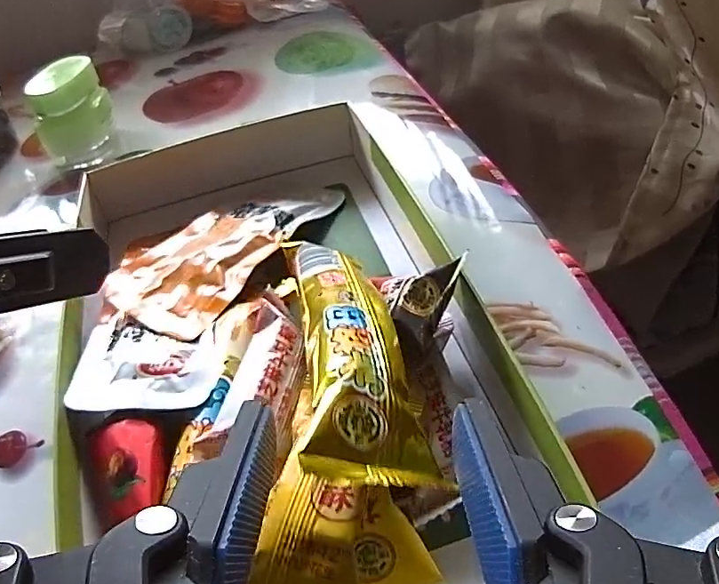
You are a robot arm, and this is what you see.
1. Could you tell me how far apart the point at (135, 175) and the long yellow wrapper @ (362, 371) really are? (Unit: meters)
0.191
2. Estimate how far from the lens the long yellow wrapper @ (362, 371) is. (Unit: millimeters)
140
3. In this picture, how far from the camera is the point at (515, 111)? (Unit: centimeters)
55.3
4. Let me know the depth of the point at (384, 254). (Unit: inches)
9.6
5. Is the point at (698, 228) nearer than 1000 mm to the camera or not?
yes
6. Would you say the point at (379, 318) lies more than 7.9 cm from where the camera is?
yes
